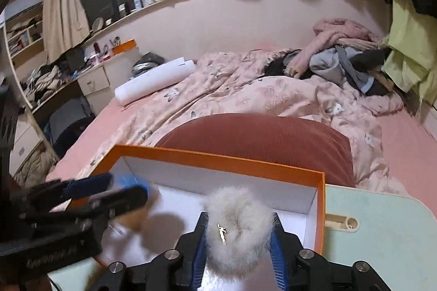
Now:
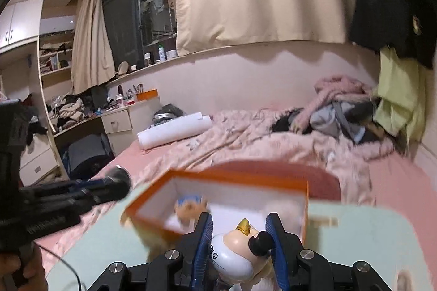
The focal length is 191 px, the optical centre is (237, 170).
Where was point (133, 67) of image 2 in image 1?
[108, 21]
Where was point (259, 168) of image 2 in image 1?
[245, 127]
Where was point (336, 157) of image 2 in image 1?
[343, 110]
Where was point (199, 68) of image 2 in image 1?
[179, 11]
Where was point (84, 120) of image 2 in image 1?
[62, 87]
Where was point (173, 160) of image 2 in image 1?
[149, 115]
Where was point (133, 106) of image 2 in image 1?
[109, 62]
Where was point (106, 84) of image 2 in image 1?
[81, 44]
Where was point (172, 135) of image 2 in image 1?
[151, 86]
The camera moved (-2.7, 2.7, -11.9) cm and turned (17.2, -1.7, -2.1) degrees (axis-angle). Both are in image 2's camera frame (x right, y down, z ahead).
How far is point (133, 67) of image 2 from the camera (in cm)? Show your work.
Match in image 1: (108, 21)
Lens distortion: too large to triangulate
Estimated depth ≈ 146.4 cm
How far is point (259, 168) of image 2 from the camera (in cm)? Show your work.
Match in image 1: (245, 127)
Lens distortion: small
Corrected for the turn = (245, 127) rotated by (-17.2, 1.7, 2.1) degrees = (251, 185)
Shift in y = 185 − 168 = 17 px
Pixels from centre = 185 − 170 = 15 px
Depth = (focal length × move down − pixels from centre × move ahead) / shift = (191 × 2.7 − 15 × (-11.9)) / 17 = (515.7 − (-178.5)) / 17 = 694.2 / 17 = 40.8 cm
